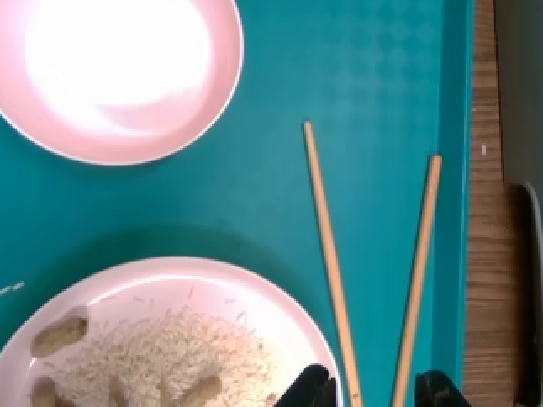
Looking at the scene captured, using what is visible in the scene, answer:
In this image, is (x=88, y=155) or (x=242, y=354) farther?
(x=242, y=354)

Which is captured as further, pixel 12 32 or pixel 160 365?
pixel 160 365

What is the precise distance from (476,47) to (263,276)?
20.6cm

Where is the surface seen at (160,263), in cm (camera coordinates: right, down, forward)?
(-5.7, 3.2, 30.9)

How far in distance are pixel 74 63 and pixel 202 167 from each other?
3.30 inches

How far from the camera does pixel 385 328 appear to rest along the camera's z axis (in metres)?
0.34

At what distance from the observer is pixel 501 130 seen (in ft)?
1.15

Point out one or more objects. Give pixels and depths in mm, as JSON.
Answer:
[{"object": "empty pale-pink round bowl", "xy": [103, 34], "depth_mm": 308}, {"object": "round white plate", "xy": [158, 276], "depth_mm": 317}]

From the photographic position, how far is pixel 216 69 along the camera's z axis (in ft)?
0.99

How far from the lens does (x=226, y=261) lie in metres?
0.33

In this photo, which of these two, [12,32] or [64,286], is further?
[64,286]

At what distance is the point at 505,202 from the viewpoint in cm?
35.4

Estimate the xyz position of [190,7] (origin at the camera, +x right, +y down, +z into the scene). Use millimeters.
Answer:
(-41, -104, 301)

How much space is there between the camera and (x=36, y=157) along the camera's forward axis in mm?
316

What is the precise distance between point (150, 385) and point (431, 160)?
0.21 m

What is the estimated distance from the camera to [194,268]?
1.032 feet

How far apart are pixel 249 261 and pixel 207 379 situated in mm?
69

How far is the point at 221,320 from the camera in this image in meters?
0.32
